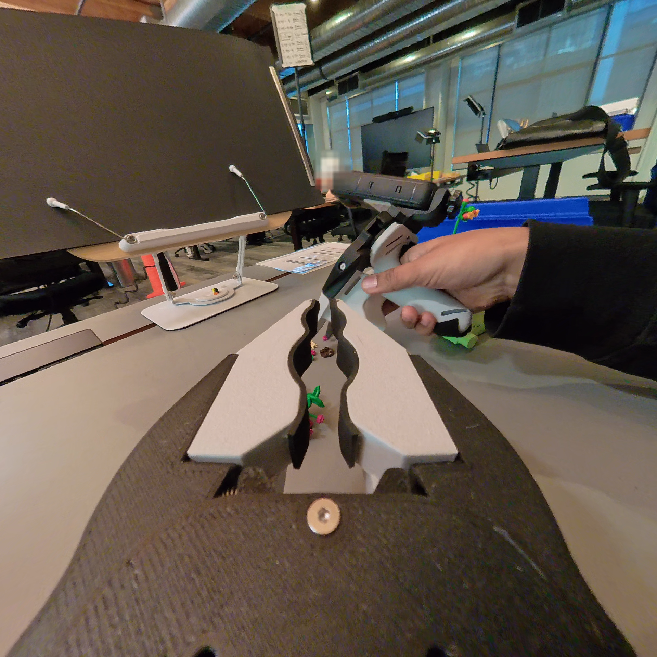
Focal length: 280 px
**please estimate depth for the surface at (3, 606)
a) 210 mm
b) 144 mm
c) 305 mm
d) 444 mm**
b) 144 mm

**ok so the surface at (85, 272) and the surface at (400, 254), which one is further away from the camera in this shot
a) the surface at (85, 272)
b) the surface at (400, 254)**
a) the surface at (85, 272)

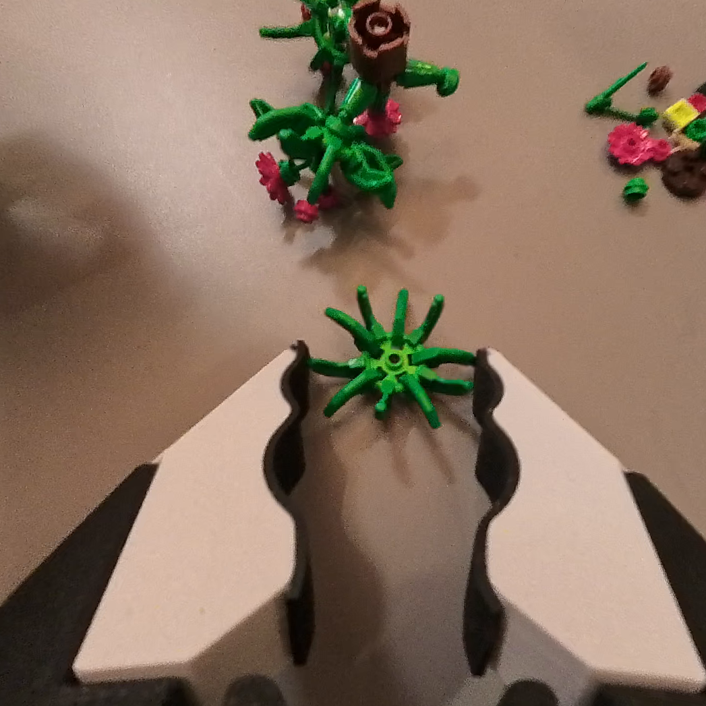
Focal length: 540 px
**please estimate depth for the surface at (162, 51)
a) 132 mm
b) 196 mm**
b) 196 mm

**ok so the surface at (318, 672) and the surface at (186, 119), which one is further away from the camera in this shot
a) the surface at (186, 119)
b) the surface at (318, 672)**
a) the surface at (186, 119)

